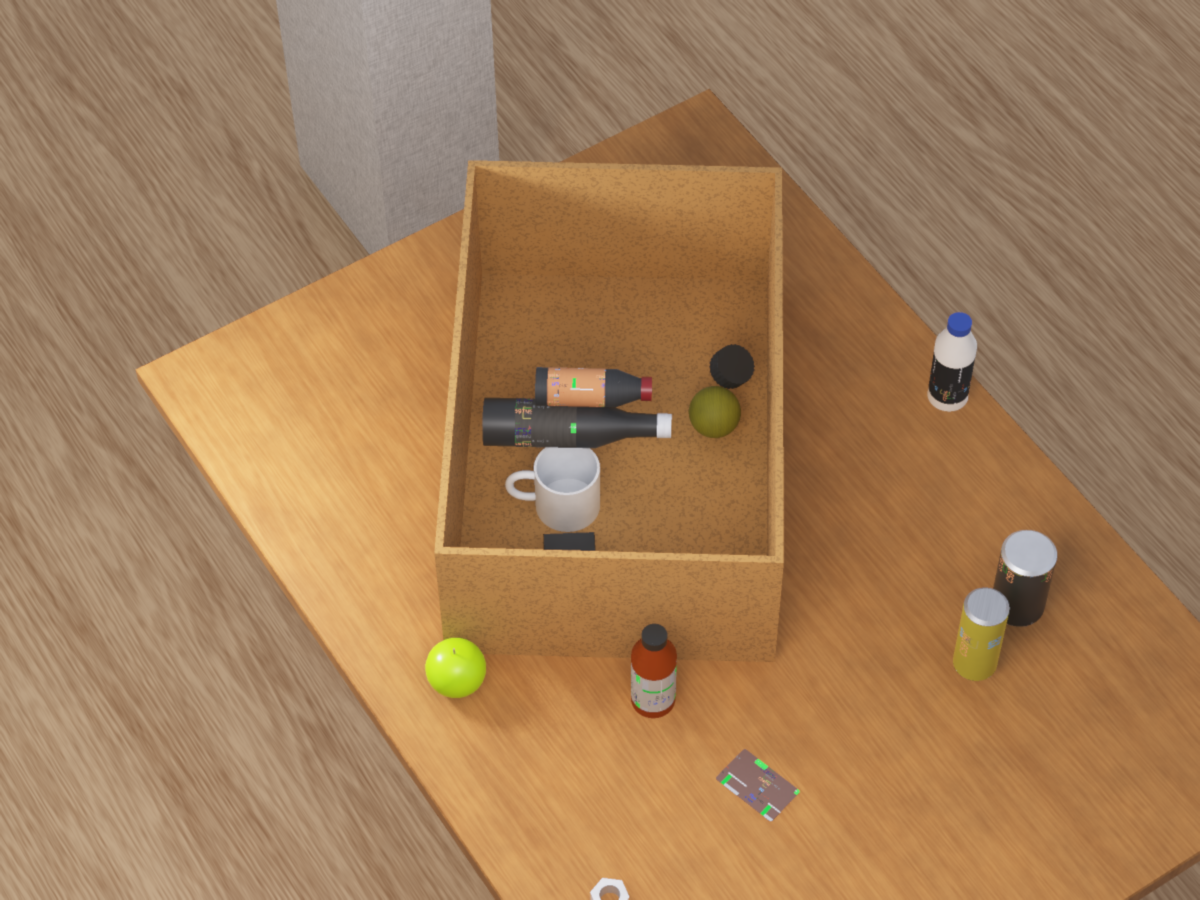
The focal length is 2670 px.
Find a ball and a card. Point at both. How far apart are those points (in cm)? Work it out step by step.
Ball: pixel (714, 412), depth ≈ 336.7 cm
Card: pixel (757, 784), depth ≈ 312.9 cm
Gap in the image plane ≈ 44.1 cm
Depth gap = 336.7 − 312.9 = 23.8 cm
Straight-line distance = √(gap in the image plane² + depth gap²) = √(44.1² + 23.8²) = 50.1 cm
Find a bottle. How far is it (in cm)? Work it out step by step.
Position in the image: (564, 424)
Edges: (482, 421), (670, 426)
Apparent size = √((670 − 482)² + (426 − 421)²) = 188 px
Actual size ≈ 23.1 cm
Distance from the camera = focal length × actual size ÷ apparent size = 2670 × 23.1 ÷ 188 = 328.1 cm
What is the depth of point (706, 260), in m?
3.54
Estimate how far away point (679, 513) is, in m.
3.35
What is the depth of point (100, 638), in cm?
423.8
